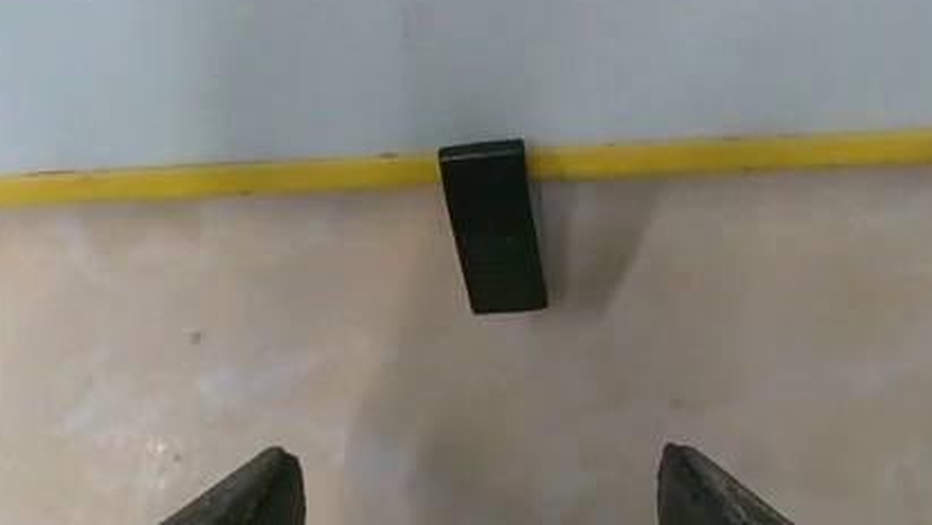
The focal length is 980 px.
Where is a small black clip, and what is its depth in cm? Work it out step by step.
Location: (482, 167)
Edge pixels: (455, 234), (537, 221)
Apparent span = √((537 - 455)² + (234 - 221)²) = 83 px
Real span ≈ 1.3 cm
Distance from the camera = focal length · real span / apparent span = 980 · 1.3 / 83 = 15.3 cm
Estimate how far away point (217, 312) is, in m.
0.18
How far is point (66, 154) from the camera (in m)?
0.15
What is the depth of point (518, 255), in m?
0.15
